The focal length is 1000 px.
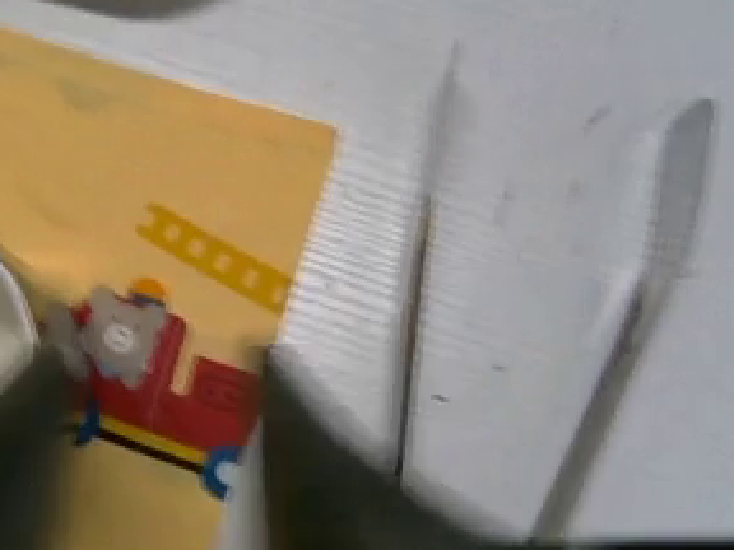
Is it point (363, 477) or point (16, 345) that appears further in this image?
point (16, 345)

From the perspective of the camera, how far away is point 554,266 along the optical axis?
0.348 metres

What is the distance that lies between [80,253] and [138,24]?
8.4 cm

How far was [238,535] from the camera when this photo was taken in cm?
32.6

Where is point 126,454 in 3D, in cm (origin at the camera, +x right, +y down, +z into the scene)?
(-8.0, 6.0, 32.5)

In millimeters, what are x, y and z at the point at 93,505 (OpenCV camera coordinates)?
(-90, 76, 321)

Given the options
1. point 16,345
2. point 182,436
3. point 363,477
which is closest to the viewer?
point 363,477

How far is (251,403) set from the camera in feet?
1.088

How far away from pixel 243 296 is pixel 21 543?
0.222 meters

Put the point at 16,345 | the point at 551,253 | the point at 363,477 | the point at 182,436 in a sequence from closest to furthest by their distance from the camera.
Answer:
the point at 363,477
the point at 16,345
the point at 182,436
the point at 551,253

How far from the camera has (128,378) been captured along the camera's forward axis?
328 mm

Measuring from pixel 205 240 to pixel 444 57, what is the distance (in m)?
0.105

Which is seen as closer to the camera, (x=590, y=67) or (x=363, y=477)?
(x=363, y=477)

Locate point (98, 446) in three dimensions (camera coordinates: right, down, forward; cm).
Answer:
(-8.9, 5.7, 32.4)

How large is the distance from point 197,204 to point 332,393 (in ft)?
0.256

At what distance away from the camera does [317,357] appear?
336 millimetres

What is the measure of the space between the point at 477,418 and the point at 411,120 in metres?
0.103

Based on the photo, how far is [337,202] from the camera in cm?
34.3

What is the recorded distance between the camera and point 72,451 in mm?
323

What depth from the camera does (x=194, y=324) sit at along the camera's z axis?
333 mm

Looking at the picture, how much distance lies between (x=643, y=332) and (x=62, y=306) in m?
0.194

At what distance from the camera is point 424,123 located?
0.350 m
